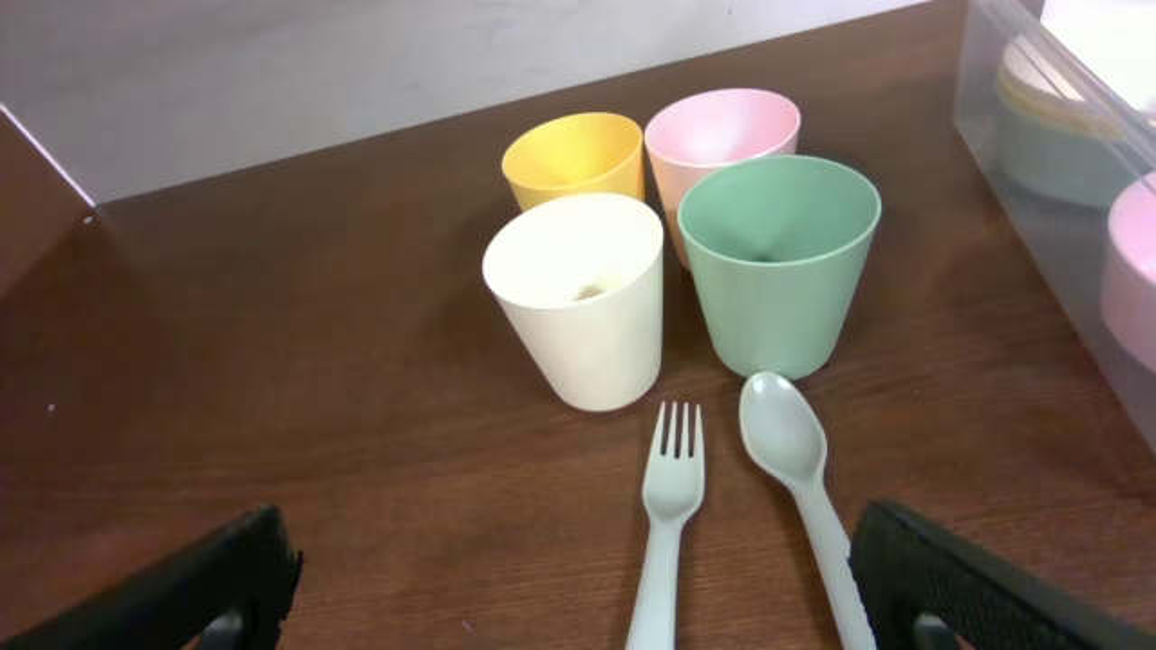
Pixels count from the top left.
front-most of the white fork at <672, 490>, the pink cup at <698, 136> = the white fork
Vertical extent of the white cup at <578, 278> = 8.4 cm
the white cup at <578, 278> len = 9.9 cm
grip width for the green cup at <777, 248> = 7.3 cm
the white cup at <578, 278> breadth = 6.6 cm
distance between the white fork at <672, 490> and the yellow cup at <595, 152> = 19.9 cm
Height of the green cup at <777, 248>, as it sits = 8.4 cm
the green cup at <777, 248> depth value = 28.8 cm
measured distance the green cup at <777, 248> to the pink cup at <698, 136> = 8.3 cm
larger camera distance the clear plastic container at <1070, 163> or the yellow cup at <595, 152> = the yellow cup
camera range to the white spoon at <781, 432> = 25.0 cm
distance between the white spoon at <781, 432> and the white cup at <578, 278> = 12.1 cm
